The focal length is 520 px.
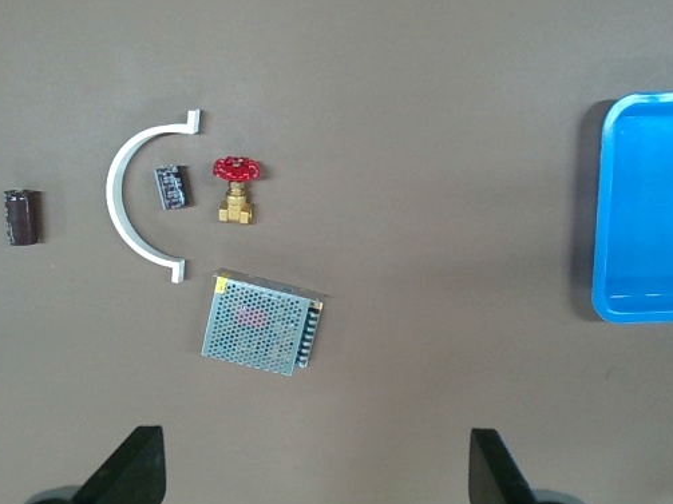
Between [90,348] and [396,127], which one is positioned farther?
[90,348]

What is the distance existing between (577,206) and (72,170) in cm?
59.4

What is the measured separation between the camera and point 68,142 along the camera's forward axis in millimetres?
602

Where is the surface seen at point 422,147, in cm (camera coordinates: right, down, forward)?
(9.9, -12.0, 59.9)

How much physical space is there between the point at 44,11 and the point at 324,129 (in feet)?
1.082

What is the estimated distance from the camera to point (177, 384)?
65.8 centimetres

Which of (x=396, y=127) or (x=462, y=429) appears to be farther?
(x=462, y=429)

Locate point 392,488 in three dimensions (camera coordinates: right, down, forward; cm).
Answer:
(7.5, 31.7, 68.5)

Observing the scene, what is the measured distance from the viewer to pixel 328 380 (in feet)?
2.149

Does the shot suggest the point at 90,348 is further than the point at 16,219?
Yes

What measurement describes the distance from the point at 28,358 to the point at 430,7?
64.0 cm

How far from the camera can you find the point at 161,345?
64.8 cm

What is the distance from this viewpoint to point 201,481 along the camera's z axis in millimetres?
685

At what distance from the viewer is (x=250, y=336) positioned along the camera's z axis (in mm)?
608

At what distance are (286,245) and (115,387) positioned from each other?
288mm

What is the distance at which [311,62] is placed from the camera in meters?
0.582

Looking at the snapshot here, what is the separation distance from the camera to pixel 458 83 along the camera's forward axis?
0.585 meters

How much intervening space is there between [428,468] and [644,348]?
1.042 ft

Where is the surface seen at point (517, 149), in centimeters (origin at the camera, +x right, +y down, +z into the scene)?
(21.0, -12.0, 59.8)

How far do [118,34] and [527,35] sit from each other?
17.87 inches

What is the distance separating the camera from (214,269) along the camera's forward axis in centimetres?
62.9
